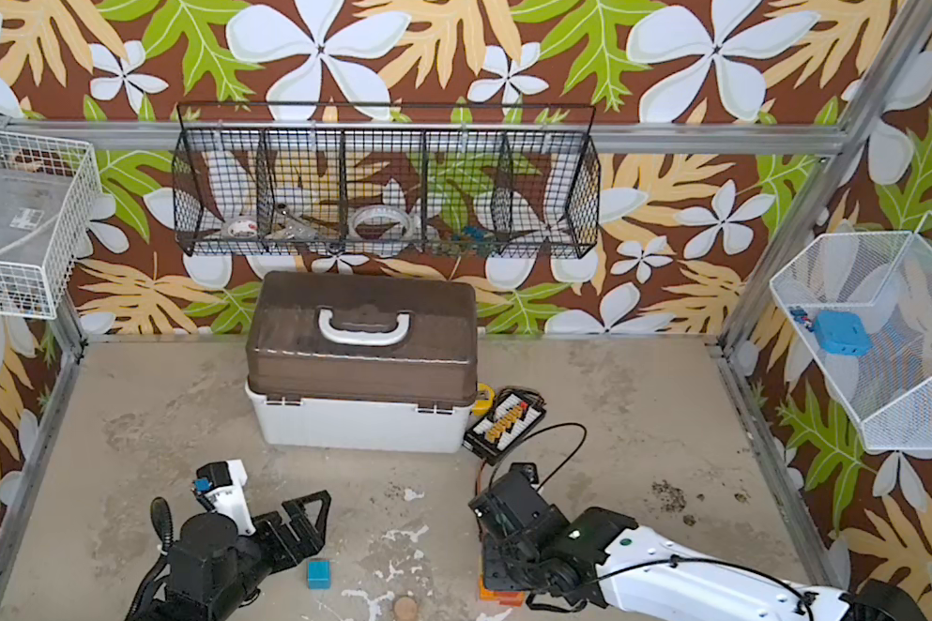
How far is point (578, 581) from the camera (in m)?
0.617
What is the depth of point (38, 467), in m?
1.115
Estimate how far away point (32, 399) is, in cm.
114.1
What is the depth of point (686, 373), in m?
1.220
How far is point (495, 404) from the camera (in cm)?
110.9
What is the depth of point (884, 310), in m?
0.896
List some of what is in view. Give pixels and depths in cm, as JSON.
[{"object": "white box with brown lid", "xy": [333, 360], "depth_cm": 91.3}, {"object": "black wire basket", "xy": [268, 187], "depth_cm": 99.6}, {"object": "black battery pack", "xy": [515, 412], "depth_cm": 110.1}, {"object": "blue device in basket", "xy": [839, 332], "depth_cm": 87.2}]
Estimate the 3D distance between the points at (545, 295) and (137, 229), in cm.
69.0
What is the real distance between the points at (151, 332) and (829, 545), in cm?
116.0
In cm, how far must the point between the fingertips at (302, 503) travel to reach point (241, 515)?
10.7
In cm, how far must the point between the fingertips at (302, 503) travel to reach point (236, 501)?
10.8
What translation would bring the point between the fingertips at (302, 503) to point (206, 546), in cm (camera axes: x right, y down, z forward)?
-7.3, 1.3, -20.2
